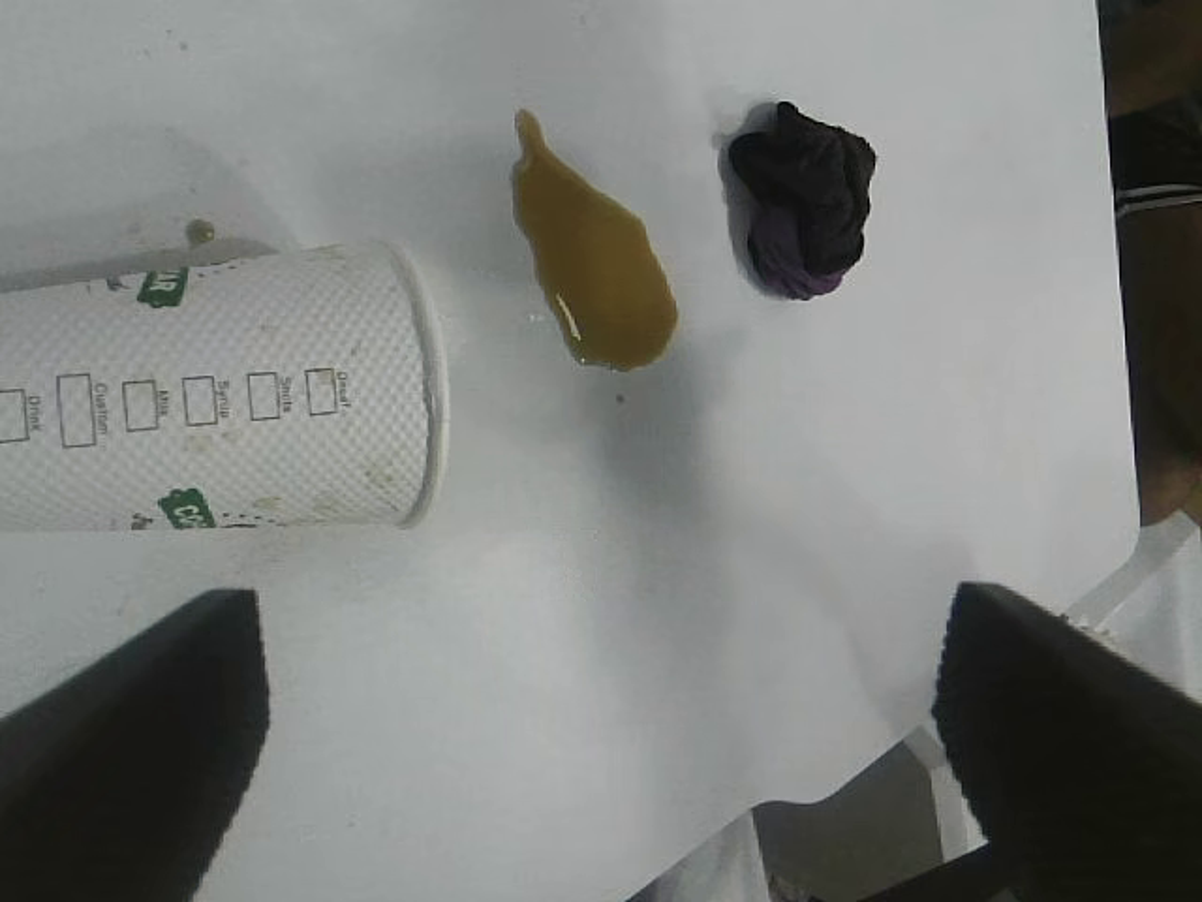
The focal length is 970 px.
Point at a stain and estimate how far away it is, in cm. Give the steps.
Position in the image: (603, 280)
Edge pixels: (532, 115), (639, 365)
Size in the image = sqrt((639 - 532)^2 + (365 - 115)^2) = 272 px
Physical size ≈ 10.9 cm
Distance from the camera = focal length * physical size / size in the image = 970 * 10.9 / 272 = 38.9 cm
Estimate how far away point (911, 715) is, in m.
0.569
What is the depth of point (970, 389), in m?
0.554
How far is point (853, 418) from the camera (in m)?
0.498
